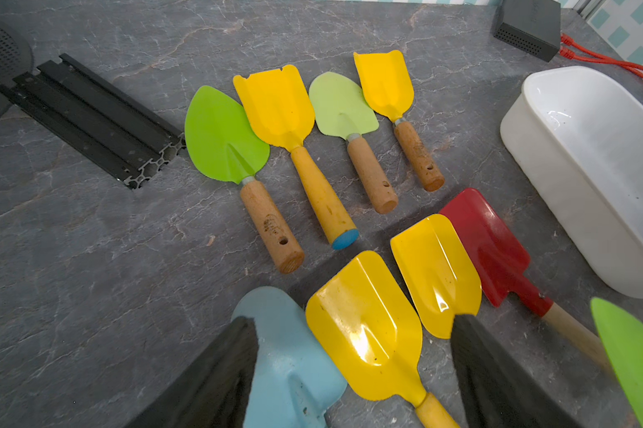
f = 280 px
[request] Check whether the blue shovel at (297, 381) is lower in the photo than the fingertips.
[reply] yes
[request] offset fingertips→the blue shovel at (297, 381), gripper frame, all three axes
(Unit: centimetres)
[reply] left: 3.7 centimetres; down: 12.0 centimetres; forward: 5.0 centimetres
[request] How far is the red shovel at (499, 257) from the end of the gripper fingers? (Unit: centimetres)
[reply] 22.5 centimetres
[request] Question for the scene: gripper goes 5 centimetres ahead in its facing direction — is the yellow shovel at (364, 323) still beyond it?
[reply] yes
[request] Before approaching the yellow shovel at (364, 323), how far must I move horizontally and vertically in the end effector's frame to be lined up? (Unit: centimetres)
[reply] right: 1.1 centimetres; down: 10.6 centimetres
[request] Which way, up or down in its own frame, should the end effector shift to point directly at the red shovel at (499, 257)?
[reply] down
